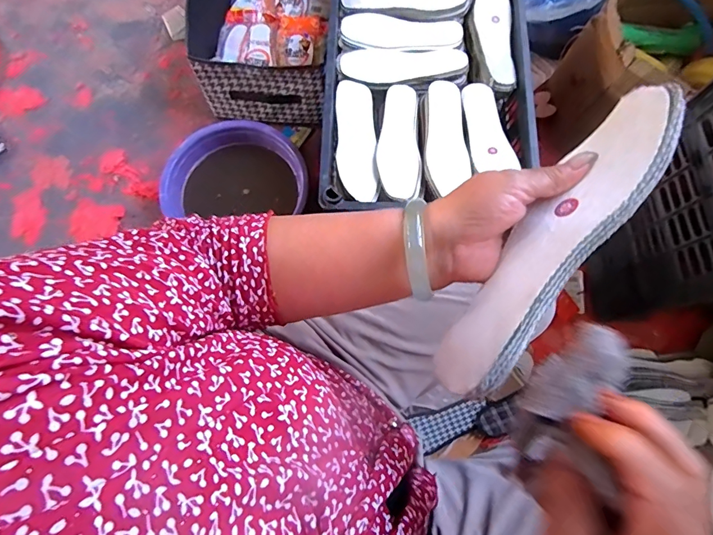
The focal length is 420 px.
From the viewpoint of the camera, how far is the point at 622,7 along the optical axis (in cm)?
81.0

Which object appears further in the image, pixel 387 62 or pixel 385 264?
pixel 387 62

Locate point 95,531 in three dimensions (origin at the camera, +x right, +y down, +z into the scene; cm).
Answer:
(-9.5, 9.6, 15.2)

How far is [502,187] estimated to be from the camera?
28.1cm

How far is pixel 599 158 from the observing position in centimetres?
28.4

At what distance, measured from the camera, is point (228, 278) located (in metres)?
0.32

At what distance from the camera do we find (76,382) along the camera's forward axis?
178mm

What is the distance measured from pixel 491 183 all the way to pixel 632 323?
75.4cm

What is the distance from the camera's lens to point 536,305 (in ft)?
0.85

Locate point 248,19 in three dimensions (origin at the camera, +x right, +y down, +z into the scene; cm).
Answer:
(-26.0, -59.5, 100.8)

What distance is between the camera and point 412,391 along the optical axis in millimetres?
477

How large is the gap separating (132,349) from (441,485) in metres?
0.37

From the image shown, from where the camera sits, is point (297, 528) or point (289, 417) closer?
point (297, 528)

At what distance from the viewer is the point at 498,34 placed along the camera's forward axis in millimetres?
762

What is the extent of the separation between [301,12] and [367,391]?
976 mm

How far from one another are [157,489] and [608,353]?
216 mm

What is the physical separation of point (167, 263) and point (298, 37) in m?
0.85

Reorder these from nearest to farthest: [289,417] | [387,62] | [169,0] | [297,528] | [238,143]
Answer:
[297,528] → [289,417] → [387,62] → [238,143] → [169,0]

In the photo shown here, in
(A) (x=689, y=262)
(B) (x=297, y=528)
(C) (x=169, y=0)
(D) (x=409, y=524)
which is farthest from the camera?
(C) (x=169, y=0)

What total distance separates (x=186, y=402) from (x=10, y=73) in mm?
1323

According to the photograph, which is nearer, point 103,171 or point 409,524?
point 409,524

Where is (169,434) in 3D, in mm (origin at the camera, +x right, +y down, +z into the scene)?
(-89, 79, 198)

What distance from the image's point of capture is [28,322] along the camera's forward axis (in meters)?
0.17
